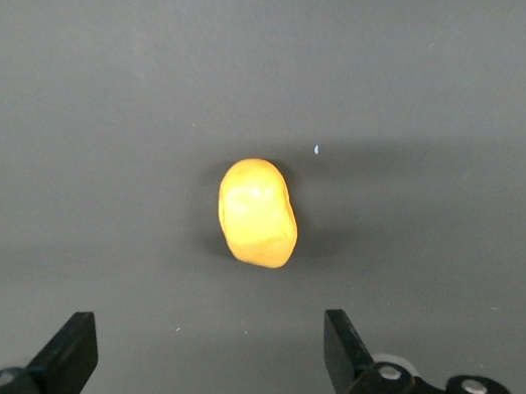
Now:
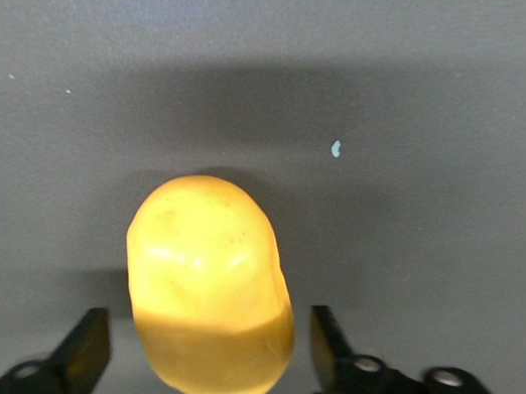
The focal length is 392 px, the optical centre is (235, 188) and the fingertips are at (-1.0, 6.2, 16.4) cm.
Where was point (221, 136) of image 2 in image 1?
[264, 136]
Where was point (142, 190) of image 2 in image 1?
[224, 170]
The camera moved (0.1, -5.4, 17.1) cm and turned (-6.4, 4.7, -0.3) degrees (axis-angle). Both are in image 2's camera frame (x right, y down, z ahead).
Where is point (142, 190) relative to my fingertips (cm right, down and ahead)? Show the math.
Match in image 1: (224, 170)
Lens distortion: small
Corrected for the turn = (224, 170) rotated by (6.4, -4.7, 0.3) degrees = (192, 125)
Disparity in y = 125 − 190 = -65 px
Pixels from centre = 125 − 188 = -63 px
Depth = (focal length × move down − pixels from centre × move ahead) / disparity = (392 × (-5.4) − (-63) × 17.1) / (-65) = (-2116.8 − (-1077.3)) / (-65) = -1039.5 / (-65) = 16.0 cm
Right of the camera = (x − centre x) × depth / focal length = (142 − 235) × 16.0 / 392 = -3.8 cm
Down from the camera = (y − centre y) × depth / focal length = (190 − 188) × 16.0 / 392 = 0.1 cm
Offset = (right, down, depth) − fingertips = (-3.8, 0.1, 16.0) − (-1.0, 6.2, 16.4) = (-2.8, -6.1, -0.4) cm
Would closing now pinch that exact spot? no
